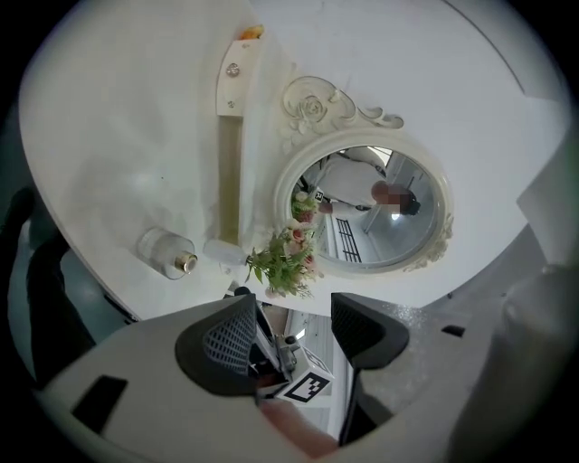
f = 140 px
Q1. From this vantage point, how far off is point (322, 104)?
A1. ~9.4 inches.

Q2. Which is closer: point (319, 312), point (276, 164)?
A2. Point (276, 164).

Q3. For the log: distance between point (276, 164) and point (319, 312)?
A3. ~38.5 inches.

Q4. How far off is point (316, 108) from whoever took this picture?
A4. ~9.6 inches.

Q5. Which is nearer to us in this shot, point (185, 140) or point (172, 298)?
A5. Point (185, 140).

Q6. Give the depth of point (179, 167) relative to the camera.
A6. ~7.2 inches.

Q7. What is the true 3D distance from point (322, 104) to point (172, 298)?
A7. ~21.9 inches.

